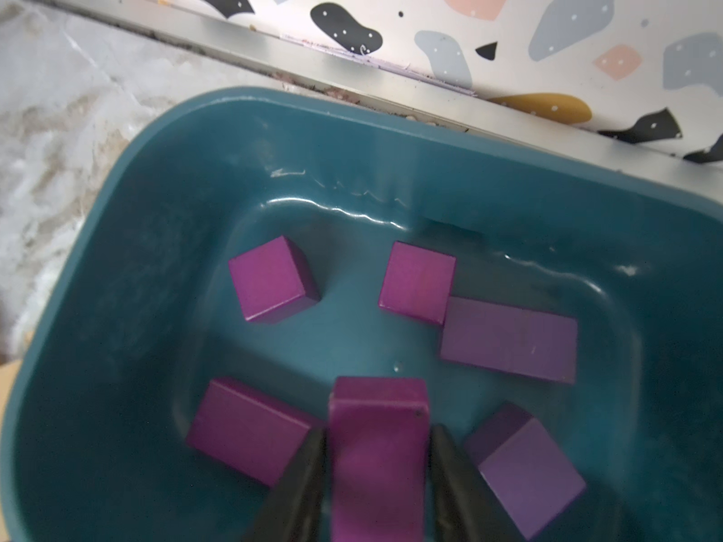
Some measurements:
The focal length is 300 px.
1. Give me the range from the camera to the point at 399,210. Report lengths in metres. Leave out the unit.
0.157
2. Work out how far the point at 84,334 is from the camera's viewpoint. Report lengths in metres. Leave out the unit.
0.119
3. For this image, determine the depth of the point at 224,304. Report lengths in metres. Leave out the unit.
0.167
